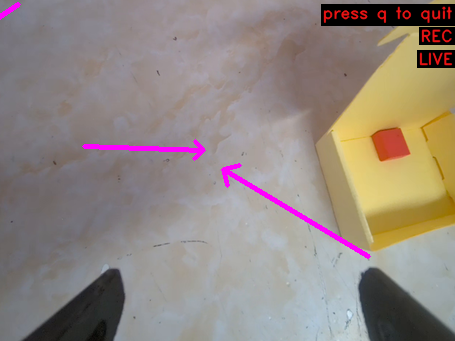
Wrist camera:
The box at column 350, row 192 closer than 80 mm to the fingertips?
No.

